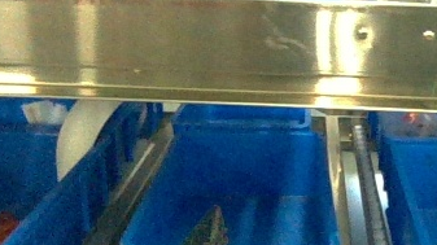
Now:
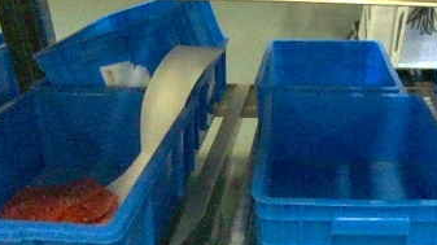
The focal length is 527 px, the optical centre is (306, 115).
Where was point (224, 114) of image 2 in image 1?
[157, 142]
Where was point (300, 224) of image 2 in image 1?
out of view
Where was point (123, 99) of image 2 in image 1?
[40, 137]
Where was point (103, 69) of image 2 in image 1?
[24, 107]
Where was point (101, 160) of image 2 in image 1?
[21, 193]
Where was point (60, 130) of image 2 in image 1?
out of view
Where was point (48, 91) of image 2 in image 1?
out of view
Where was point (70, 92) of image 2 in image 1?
out of view
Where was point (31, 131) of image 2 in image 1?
out of view
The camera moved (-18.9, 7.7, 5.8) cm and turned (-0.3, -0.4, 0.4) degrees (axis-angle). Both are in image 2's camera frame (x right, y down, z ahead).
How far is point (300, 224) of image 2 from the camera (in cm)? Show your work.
In image 1: out of view, so can't triangulate
Depth by eye ~ 70.7 cm
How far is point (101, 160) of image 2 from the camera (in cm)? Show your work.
In image 1: (21, 193)
Lens distortion: small
Without the rotation = (21, 193) rotated by (0.3, 0.4, -0.4) degrees = (26, 192)
Disparity in x = 26 - 101 = -75 px
Pixels from centre = 26 - 306 = -280 px
Depth = (focal length * move right - pixels from centre * move ahead) / disparity = (527 * (-18.9) - (-280) * 5.8) / (-75) = (-9960.3 - (-1624)) / (-75) = -8336.3 / (-75) = 111.2 cm
